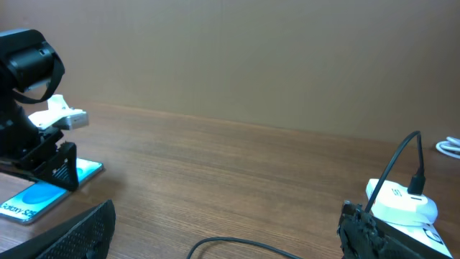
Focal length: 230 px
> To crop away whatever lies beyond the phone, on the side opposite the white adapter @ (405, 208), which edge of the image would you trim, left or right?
Left.
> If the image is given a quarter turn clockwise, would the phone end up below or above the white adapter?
Above.
